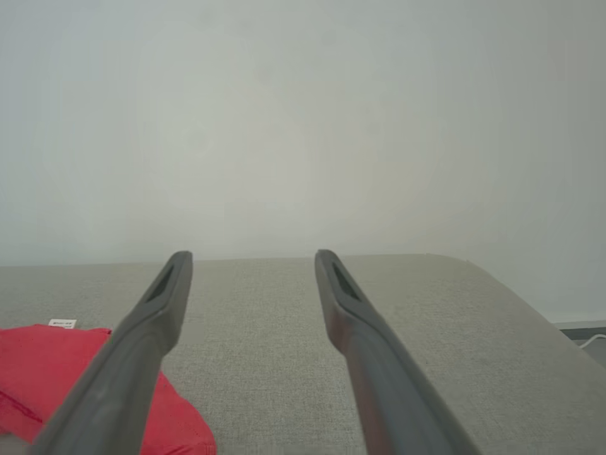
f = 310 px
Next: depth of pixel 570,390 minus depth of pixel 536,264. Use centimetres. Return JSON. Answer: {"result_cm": -41}
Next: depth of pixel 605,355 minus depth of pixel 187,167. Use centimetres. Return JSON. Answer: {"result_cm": 24}
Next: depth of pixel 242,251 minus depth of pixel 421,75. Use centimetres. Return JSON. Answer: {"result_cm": 9}
